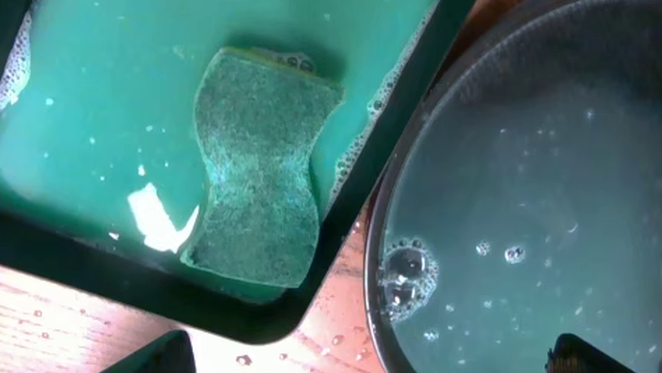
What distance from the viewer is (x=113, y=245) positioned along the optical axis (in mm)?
262

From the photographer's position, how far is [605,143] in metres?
0.283

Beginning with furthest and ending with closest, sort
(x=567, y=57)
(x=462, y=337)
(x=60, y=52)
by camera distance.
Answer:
(x=462, y=337) > (x=567, y=57) > (x=60, y=52)

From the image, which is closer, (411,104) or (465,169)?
(411,104)

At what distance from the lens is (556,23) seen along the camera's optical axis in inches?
10.07

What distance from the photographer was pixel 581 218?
298mm

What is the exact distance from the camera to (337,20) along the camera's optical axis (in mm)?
242

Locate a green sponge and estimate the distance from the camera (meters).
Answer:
(254, 168), 0.235 meters

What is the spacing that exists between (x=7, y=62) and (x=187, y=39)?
8.3 cm

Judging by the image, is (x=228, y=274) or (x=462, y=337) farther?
(x=462, y=337)

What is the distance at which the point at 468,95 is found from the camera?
10.35 inches

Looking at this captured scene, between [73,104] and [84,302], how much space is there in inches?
4.54

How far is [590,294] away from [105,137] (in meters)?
0.333

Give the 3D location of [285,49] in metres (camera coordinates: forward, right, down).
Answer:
(0.243, -0.023, -0.072)

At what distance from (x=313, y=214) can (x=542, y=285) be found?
181 millimetres

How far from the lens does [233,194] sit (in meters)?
0.237

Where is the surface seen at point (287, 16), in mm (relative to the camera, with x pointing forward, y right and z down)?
(239, -22, -88)

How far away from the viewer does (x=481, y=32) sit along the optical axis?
0.257 meters

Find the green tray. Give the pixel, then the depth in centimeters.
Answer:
[104, 263], 25.4 centimeters
